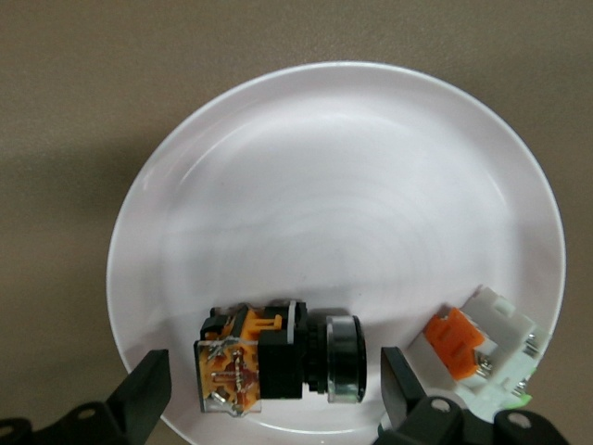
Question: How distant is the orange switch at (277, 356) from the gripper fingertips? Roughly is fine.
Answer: It measures 1 in.

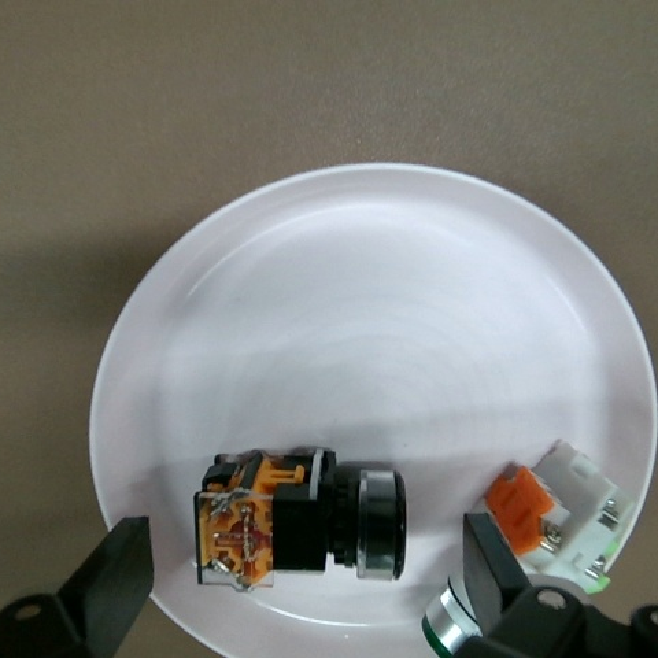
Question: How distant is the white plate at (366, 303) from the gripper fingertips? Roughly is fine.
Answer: It measures 3 in.

